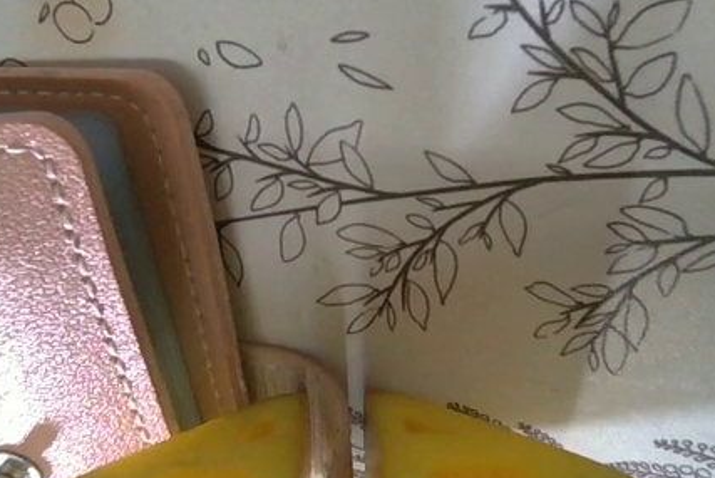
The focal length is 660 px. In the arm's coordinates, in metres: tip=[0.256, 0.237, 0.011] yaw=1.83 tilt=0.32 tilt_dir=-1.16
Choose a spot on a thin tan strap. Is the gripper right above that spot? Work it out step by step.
Thin tan strap: pixel (325, 445)
Spot straight below the gripper: (338, 423)
Gap right in the picture ≈ 0.000 m
Gap up in the picture ≈ -0.001 m
Picture right, in the arm's axes = (cos(yaw), sin(yaw)) = (cos(1.83), sin(1.83)) = (-0.256, 0.967)
Picture up, in the arm's axes = (-sin(yaw), cos(yaw)) = (-0.967, -0.256)
Move = gap right × picture right + gap up × picture up = 0.000 × (-0.256, 0.967) + (-0.001) × (-0.967, -0.256) = (0.001, 0.000) m
Goal = tip + move = (0.256, 0.237) + (0.001, 0.000) = (0.257, 0.237) m
Distance to move = √(0.001² + 0.000²) = 0.001 m
Lined up (within 0.02 m)? 0.001 < 0.02, so yes
